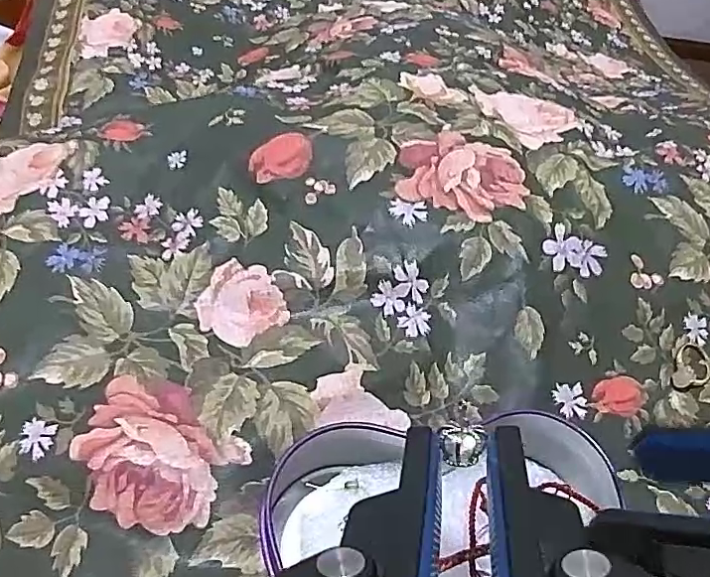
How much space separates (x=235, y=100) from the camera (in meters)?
0.293

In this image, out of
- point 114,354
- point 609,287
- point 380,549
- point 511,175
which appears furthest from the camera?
point 511,175

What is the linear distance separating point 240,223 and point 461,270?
90 millimetres

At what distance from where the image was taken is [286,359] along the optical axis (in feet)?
0.699

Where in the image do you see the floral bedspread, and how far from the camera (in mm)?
[425, 130], 277 mm

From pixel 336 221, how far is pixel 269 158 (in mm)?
46

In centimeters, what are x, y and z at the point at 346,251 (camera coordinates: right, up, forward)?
(-0.4, 1.4, 23.4)

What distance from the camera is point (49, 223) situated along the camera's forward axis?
242mm

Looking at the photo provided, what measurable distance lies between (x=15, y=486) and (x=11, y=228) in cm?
11.7

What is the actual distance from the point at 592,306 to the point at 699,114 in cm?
30.3

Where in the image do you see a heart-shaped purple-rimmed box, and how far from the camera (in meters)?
[307, 506], 0.155 meters

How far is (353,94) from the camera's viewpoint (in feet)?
0.961

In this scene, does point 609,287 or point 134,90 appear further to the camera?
point 134,90

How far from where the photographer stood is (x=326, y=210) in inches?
9.62

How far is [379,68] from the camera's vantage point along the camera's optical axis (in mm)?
320

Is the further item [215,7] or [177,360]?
[215,7]

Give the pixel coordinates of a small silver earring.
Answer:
(463,442)

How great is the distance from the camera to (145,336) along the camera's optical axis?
21.6 centimetres

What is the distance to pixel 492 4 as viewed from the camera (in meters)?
0.611

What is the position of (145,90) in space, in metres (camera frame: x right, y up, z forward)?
(-0.162, 0.145, 0.425)
